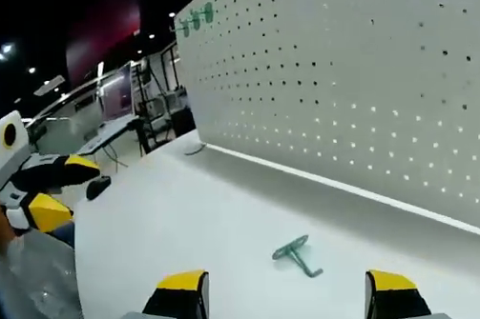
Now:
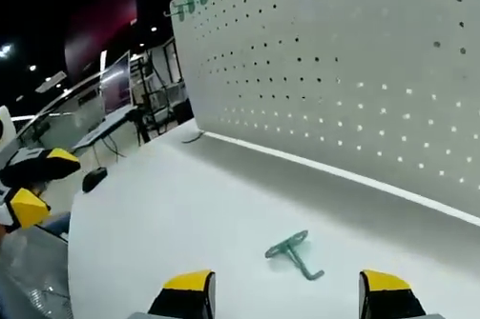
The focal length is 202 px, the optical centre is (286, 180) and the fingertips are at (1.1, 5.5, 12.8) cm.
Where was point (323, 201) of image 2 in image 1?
[320, 210]
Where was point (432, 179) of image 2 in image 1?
[418, 189]
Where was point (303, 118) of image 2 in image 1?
[302, 135]
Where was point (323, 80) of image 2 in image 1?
[320, 101]
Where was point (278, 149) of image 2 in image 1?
[278, 162]
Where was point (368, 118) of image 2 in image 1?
[361, 136]
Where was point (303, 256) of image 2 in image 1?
[305, 258]
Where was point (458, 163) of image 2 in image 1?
[441, 174]
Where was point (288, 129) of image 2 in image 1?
[288, 145]
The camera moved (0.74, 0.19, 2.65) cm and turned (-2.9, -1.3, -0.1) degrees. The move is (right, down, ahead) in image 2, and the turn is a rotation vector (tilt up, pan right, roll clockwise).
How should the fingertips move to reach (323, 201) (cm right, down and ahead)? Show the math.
Match in image 1: (320, 210)
Lens distortion: small
Corrected for the turn = (320, 210) rotated by (2.9, 1.3, 0.1) degrees = (324, 200)
Parallax in x = 324 − 323 = 1 px, too small to triangulate
Estimated depth ≈ 23.2 cm
Right of the camera = (x − centre x) × depth / focal length = (323 − 286) × 23.2 / 202 = 4.2 cm
Down from the camera = (y − centre y) × depth / focal length = (201 − 180) × 23.2 / 202 = 2.4 cm
Offset = (right, down, depth) − fingertips = (4.2, 2.4, 23.2) − (1.1, 5.5, 12.8) = (3.1, -3.1, 10.4) cm
Between the fingers? no
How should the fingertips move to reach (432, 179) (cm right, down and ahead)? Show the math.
Match in image 1: (418, 189)
Lens distortion: too large to triangulate
Estimated depth ≈ 18.0 cm
Right of the camera ≈ 16.0 cm
Down from the camera ≈ -0.1 cm
Offset = (right, down, depth) − fingertips = (16.0, -0.1, 18.0) − (1.1, 5.5, 12.8) = (14.9, -5.6, 5.2) cm
Between the fingers? no
